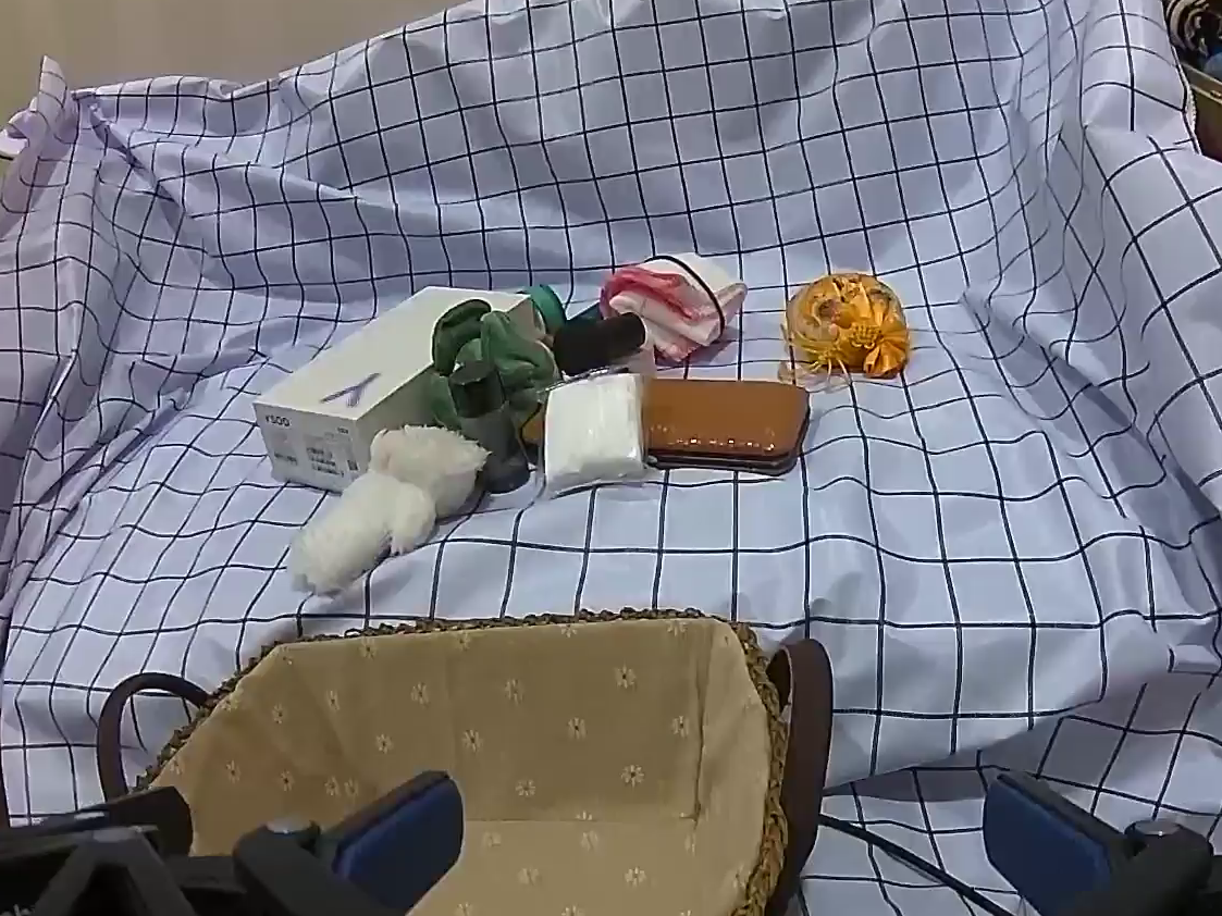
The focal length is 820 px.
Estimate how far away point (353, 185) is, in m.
0.57
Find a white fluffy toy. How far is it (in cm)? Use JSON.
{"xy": [390, 502], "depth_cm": 37.9}
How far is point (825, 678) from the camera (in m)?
0.25
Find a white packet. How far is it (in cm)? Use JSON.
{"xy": [593, 431], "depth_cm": 39.6}
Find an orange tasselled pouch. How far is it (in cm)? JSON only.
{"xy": [847, 322], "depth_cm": 49.4}
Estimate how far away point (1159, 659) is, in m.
0.33
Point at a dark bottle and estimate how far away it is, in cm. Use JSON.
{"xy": [488, 420], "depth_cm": 40.2}
